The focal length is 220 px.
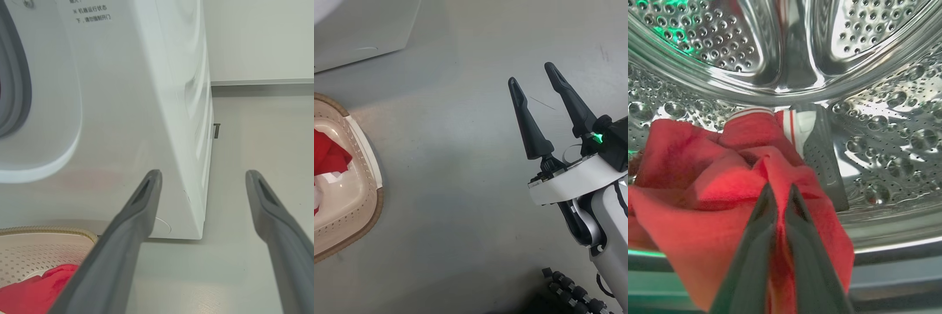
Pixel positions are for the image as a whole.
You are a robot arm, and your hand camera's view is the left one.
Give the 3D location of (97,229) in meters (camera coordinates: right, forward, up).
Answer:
(-0.116, 0.453, -0.144)

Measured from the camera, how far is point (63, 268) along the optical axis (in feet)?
1.298

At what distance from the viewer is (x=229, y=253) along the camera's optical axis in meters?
0.409

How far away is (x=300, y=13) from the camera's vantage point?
533mm

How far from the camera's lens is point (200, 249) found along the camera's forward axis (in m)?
0.430

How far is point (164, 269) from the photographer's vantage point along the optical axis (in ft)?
1.392

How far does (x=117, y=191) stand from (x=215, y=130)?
1.494ft

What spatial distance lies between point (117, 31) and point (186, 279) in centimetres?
40.8

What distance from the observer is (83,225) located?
0.451 metres

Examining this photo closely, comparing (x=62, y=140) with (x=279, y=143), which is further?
(x=279, y=143)

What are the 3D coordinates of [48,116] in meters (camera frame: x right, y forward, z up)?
(-0.127, 0.277, 0.048)

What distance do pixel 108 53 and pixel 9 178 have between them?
0.301 metres

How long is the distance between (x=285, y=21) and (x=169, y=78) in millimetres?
582

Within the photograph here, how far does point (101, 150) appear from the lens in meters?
0.272

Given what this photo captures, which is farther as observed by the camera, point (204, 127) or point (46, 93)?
point (204, 127)

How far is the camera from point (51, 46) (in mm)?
209

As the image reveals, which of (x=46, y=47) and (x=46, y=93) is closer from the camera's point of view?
(x=46, y=47)
